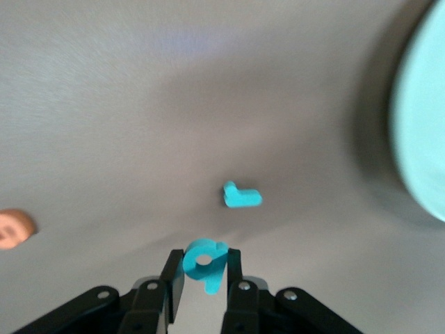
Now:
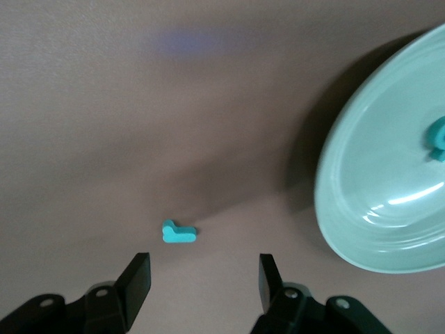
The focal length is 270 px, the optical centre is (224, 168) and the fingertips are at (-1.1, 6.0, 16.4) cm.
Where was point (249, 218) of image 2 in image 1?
[315, 173]
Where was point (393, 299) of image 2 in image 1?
out of view
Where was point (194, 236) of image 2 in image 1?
[259, 198]
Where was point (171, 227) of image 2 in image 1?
[234, 188]
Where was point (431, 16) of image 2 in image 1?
out of view
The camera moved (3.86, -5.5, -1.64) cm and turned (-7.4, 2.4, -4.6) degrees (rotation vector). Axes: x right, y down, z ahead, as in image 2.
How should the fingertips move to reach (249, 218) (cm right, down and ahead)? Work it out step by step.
Same point in image 1: (315, 173)
Lens distortion: small
With the camera's turn undone = (315, 173) rotated by (7.4, -2.4, 4.6) degrees = (304, 145)
Parallax in y = 145 - 218 = -73 px
Pixels from centre = 145 - 168 = -23 px
Depth = (focal length * move down - pixels from centre * move ahead) / parallax = (270 * (-5.5) - (-23) * (-1.64)) / (-73) = (-1485 - 37.72) / (-73) = -1522.72 / (-73) = 20.9 cm
Right of the camera = (x - centre x) * depth / focal length = (249 - 224) * 20.9 / 270 = 1.9 cm
Down from the camera = (y - centre y) * depth / focal length = (218 - 168) * 20.9 / 270 = 3.9 cm
From the fingertips = (right, down, depth) - fingertips = (1.9, 3.9, 20.9) - (-1.1, 6.0, 16.4) = (3.0, -2.1, 4.5) cm
Is that point where the fingertips would close? no
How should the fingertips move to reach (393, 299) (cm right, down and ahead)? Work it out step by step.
Same point in image 1: out of view, so can't triangulate
Depth: about 28.5 cm
Right of the camera: about 18.2 cm
Down from the camera: about 14.1 cm
From the fingertips = (right, down, depth) - fingertips = (18.2, 14.1, 28.5) - (-1.1, 6.0, 16.4) = (19.3, 8.1, 12.1) cm
Is that point where the fingertips would close? no
